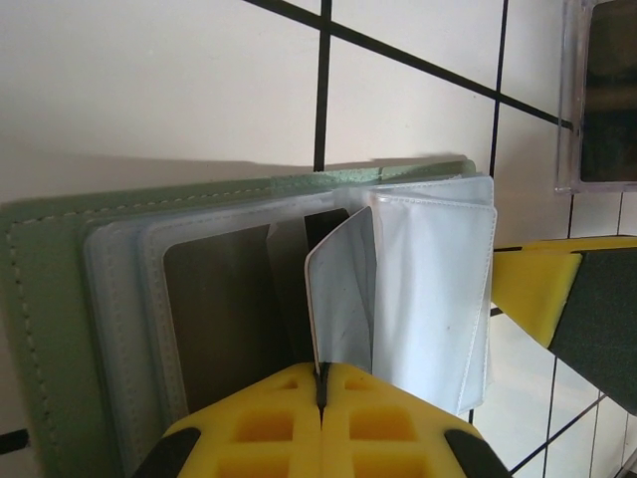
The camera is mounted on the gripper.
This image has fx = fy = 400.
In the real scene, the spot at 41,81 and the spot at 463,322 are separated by 14.4 cm, point to point.
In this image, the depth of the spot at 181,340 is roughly 9.1 cm.
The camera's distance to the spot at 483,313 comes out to 15.2 cm.
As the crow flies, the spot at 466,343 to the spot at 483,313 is 1.4 cm.
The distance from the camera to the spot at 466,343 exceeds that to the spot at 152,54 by 6.5 cm.
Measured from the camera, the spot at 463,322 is 14.7 cm away.
